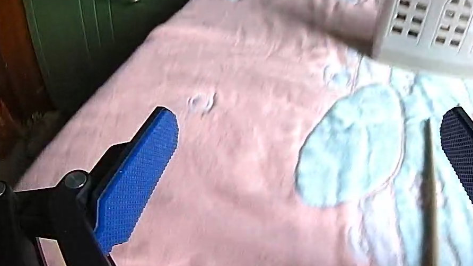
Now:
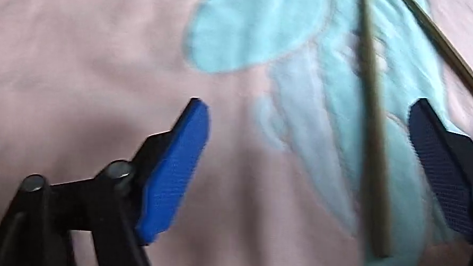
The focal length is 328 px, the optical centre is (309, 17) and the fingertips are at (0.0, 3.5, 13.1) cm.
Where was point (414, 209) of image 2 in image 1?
out of view
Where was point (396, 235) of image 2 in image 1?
out of view
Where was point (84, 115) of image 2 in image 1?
[216, 231]
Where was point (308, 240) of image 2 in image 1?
out of view
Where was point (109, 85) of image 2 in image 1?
[234, 208]
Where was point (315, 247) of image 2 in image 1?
out of view
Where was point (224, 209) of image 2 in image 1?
out of view
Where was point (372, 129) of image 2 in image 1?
[429, 249]
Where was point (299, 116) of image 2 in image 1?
[379, 239]
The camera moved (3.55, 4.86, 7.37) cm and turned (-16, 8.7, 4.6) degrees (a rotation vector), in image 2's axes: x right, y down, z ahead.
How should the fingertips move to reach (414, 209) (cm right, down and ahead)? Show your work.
In image 1: out of view, so can't triangulate
Depth by eye ≈ 14.3 cm
Right of the camera ≈ 5.5 cm
Down from the camera ≈ 10.0 cm
Offset = (right, down, depth) - fingertips = (5.5, 10.0, 14.3) - (0.0, 3.5, 13.1) = (5.5, 6.5, 1.2) cm
Between the fingers? no
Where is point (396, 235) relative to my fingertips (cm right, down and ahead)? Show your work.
In image 1: out of view, so can't triangulate
Depth by eye ≈ 13.1 cm
Right of the camera ≈ 4.3 cm
Down from the camera ≈ 10.8 cm
Offset = (right, down, depth) - fingertips = (4.3, 10.8, 13.1) - (0.0, 3.5, 13.1) = (4.3, 7.3, 0.0) cm
Between the fingers? no
